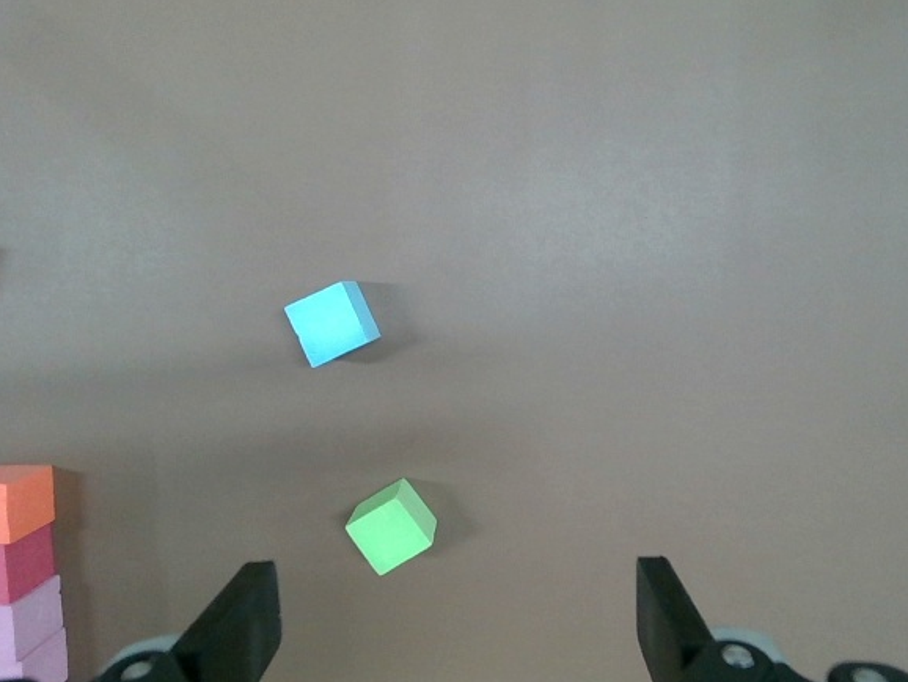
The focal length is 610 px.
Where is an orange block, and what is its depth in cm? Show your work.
Position in the image: (22, 487)
Edges: (24, 465), (24, 535)
Span in the image = 535 - 465 = 70 px
Real span: about 6.8 cm
Depth = focal length * real span / span in the image = 610 * 6.8 / 70 = 59.3 cm
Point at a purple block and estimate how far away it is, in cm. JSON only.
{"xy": [27, 621], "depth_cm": 59.2}
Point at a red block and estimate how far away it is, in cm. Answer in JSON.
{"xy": [22, 563], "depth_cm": 58.5}
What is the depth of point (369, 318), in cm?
59.0
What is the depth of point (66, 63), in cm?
58.3
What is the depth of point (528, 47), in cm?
58.3
